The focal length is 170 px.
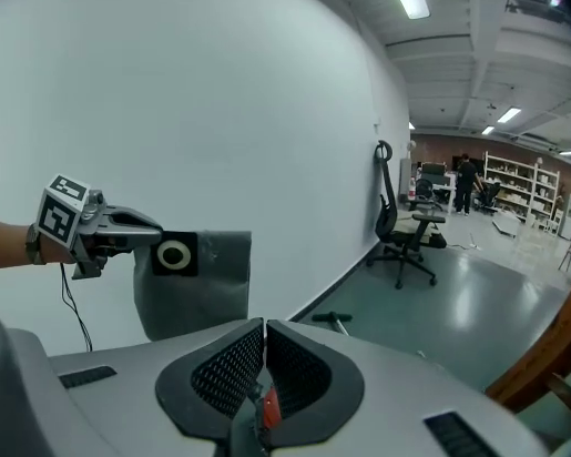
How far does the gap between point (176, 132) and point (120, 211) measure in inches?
12.44

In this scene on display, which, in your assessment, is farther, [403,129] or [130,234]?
[403,129]

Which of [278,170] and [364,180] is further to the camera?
[364,180]

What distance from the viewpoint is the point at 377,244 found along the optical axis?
1831 mm

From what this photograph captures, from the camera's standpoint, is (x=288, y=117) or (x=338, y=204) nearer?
(x=288, y=117)

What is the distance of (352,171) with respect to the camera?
108.9cm

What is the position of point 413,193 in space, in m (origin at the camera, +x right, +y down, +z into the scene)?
(1.236, -0.343, 1.427)

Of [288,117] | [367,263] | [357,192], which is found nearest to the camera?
[288,117]

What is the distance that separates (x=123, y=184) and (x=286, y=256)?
718 millimetres

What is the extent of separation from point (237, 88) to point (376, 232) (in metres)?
1.445

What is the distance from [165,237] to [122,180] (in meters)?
0.288

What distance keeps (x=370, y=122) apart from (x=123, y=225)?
160.9 cm

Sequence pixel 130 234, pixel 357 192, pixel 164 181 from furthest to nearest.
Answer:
pixel 357 192
pixel 164 181
pixel 130 234

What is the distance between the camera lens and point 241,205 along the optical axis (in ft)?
1.953

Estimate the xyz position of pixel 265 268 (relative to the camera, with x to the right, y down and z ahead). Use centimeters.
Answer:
(-9.0, 18.7, 75.1)

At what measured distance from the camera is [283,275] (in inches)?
33.24

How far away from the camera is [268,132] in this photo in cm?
59.9

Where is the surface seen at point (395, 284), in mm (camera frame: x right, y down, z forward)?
(960, 470, 1291)

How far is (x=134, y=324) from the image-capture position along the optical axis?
0.383 meters

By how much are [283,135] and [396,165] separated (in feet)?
6.177

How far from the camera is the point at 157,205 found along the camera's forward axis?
1.315ft

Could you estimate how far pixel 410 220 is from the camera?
120.3 cm

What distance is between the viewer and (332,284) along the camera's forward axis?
1.249 metres
